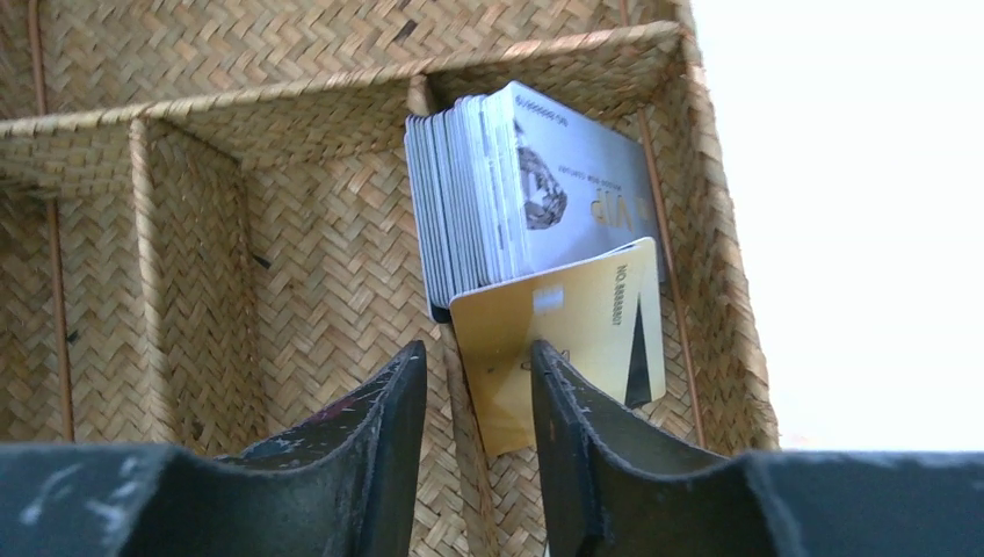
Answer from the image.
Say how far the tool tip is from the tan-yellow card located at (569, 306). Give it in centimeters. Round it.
3 centimetres

